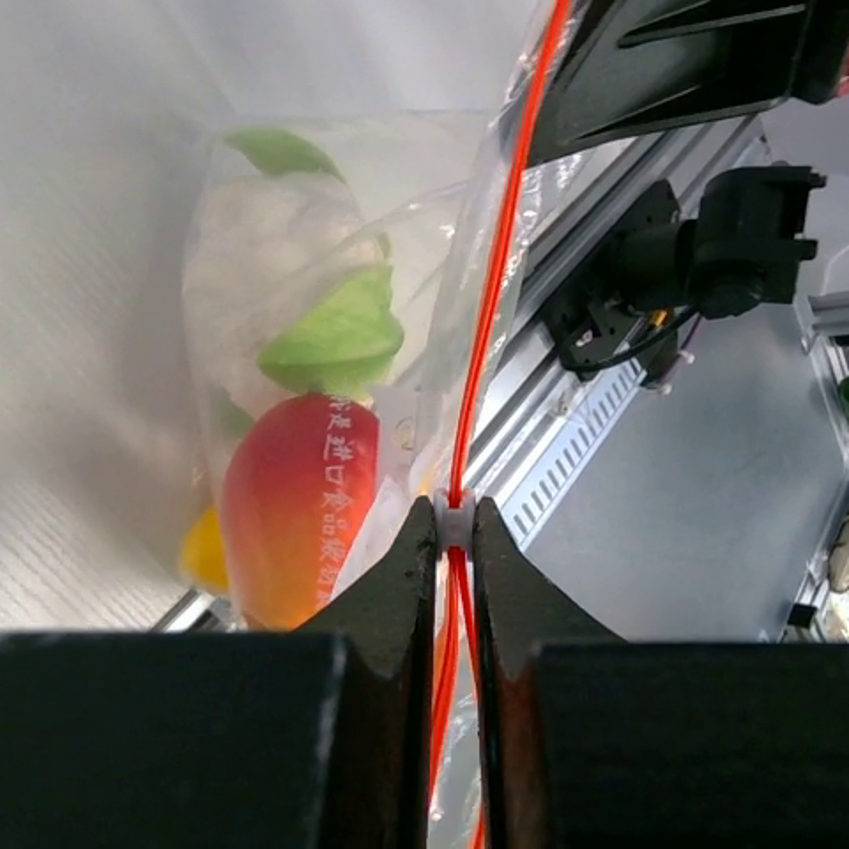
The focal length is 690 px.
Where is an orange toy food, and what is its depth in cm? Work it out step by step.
Location: (299, 487)
Edge pixels: (243, 610), (338, 399)
Apparent size = sqrt((338 - 243)^2 + (610 - 399)^2) = 231 px
Physical size: about 8.1 cm
Depth = focal length * physical size / apparent size = 690 * 8.1 / 231 = 24.2 cm
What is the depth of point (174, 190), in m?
0.323
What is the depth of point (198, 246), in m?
0.308
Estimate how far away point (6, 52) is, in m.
0.278
